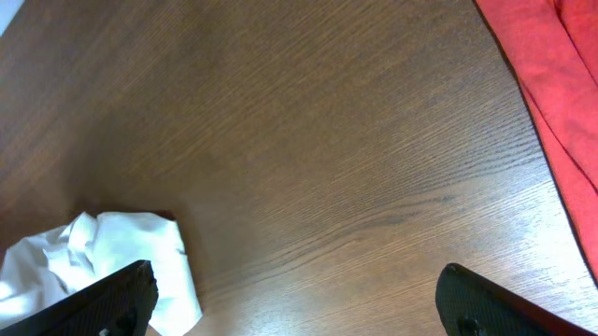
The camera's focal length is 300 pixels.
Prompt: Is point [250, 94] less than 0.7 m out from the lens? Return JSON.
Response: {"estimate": true}

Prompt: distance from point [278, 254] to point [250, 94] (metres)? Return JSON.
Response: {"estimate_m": 0.183}

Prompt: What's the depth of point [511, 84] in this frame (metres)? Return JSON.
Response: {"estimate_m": 0.246}

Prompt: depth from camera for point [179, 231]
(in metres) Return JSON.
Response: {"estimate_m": 0.381}

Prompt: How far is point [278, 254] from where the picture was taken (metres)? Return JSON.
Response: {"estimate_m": 0.352}

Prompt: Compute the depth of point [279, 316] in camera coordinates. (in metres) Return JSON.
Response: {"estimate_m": 0.379}

